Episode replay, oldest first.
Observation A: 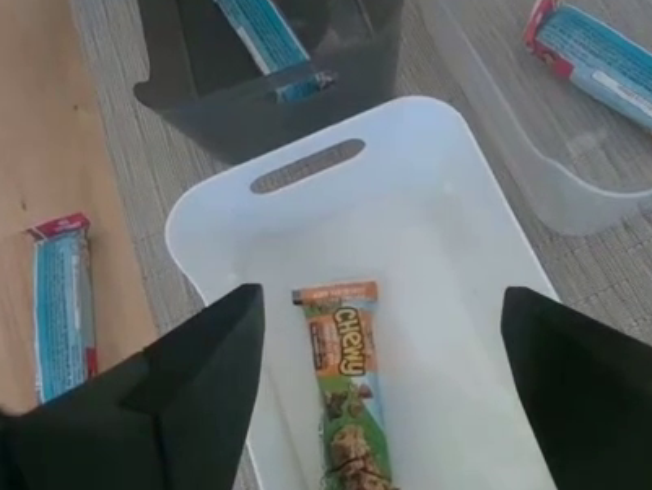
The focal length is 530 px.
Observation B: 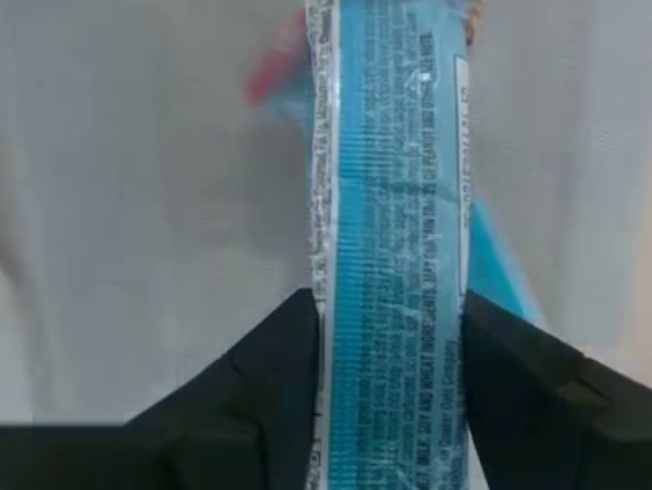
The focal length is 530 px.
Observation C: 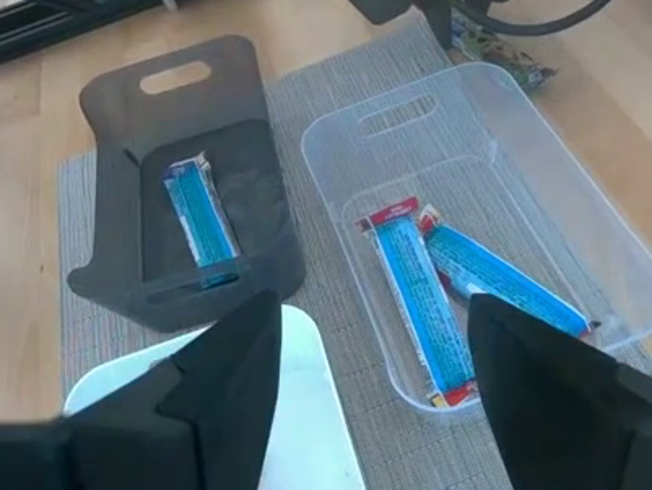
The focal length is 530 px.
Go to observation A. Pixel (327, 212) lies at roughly 29.4cm from the camera.
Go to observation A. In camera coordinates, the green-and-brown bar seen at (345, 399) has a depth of 25.1cm.
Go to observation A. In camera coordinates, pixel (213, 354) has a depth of 7.9cm.
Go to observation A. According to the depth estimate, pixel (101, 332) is 31.3cm from the camera.
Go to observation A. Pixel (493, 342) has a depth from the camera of 26.5cm.
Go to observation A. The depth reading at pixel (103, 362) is 30.7cm.
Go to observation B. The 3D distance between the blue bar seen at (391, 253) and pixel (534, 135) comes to 7.7cm.
